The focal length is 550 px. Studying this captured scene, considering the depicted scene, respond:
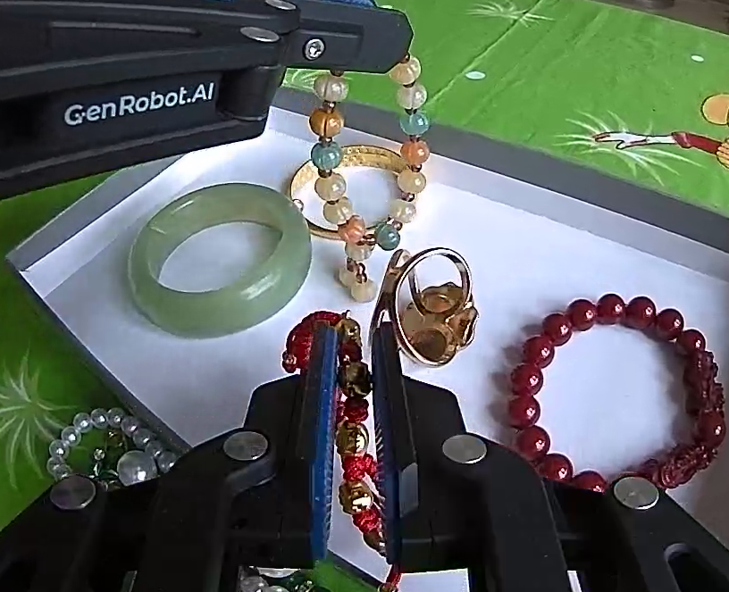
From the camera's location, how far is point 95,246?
0.246m

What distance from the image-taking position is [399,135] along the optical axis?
258 mm

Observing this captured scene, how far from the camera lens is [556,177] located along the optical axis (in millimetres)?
220

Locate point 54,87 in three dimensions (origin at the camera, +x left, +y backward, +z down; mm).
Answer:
(40, -58, -25)

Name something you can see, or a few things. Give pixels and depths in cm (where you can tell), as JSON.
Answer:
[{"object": "gold bangle", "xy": [347, 161]}, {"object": "gold flower ring", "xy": [431, 313]}, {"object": "pale green jade bangle", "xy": [219, 267]}, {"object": "white tray", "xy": [659, 241], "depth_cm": 20.5}, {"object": "dark red bead bracelet", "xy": [615, 403]}]

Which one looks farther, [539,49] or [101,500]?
[539,49]

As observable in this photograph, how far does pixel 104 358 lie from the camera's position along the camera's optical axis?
0.206m

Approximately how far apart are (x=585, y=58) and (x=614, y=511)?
0.360 meters

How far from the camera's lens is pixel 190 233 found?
247mm

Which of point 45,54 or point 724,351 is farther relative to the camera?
point 724,351

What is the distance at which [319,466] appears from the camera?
0.280 feet

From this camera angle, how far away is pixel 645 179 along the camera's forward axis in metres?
0.250

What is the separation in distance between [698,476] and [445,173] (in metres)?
0.172

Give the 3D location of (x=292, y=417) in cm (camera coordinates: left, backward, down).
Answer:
(1.2, -9.5, 2.2)

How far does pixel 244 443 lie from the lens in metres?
0.085

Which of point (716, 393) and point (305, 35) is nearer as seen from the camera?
point (305, 35)

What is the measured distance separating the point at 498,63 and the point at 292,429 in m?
0.330

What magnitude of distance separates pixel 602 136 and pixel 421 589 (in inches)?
9.74
